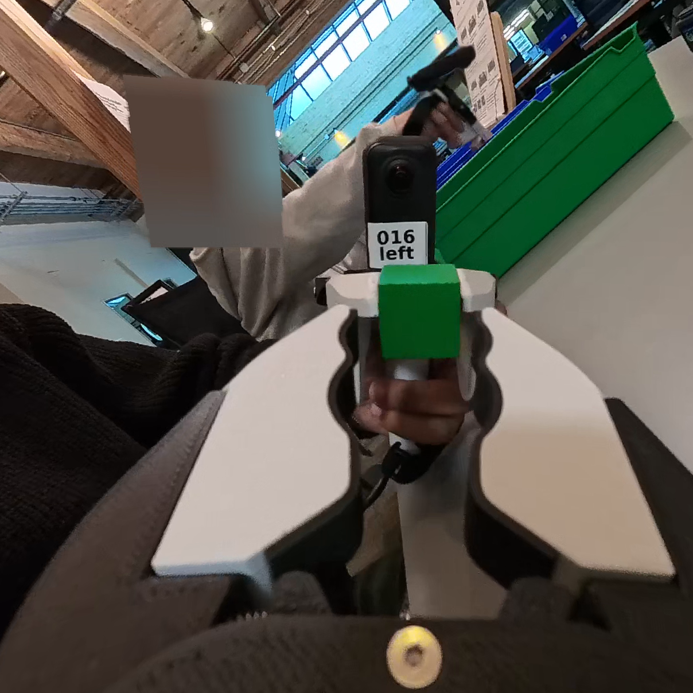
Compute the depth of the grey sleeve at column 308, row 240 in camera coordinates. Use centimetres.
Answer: 81.8
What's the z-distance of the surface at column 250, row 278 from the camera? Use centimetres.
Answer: 96.7
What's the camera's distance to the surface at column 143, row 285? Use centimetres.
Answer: 533.5
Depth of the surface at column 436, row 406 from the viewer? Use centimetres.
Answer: 24.4
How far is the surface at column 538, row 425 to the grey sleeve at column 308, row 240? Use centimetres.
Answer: 76.8
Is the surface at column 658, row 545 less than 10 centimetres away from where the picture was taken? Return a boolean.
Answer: True
